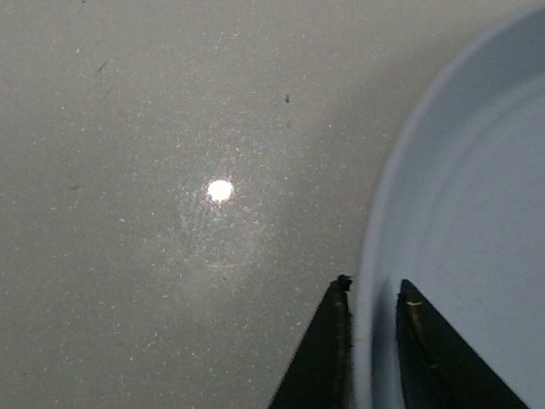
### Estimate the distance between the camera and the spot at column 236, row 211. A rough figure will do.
The camera depth at the spot at column 236, row 211 is 13 cm.

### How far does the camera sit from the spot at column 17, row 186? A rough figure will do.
The camera depth at the spot at column 17, row 186 is 13 cm.

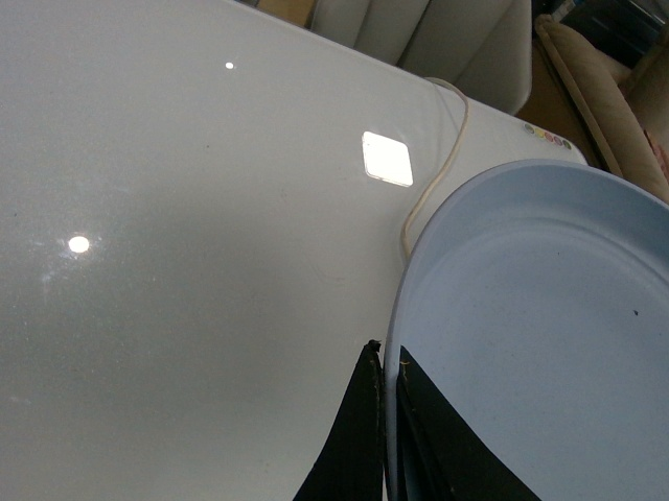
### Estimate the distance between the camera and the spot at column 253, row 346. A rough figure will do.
The camera depth at the spot at column 253, row 346 is 34 cm.

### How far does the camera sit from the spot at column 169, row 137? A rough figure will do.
The camera depth at the spot at column 169, row 137 is 40 cm.

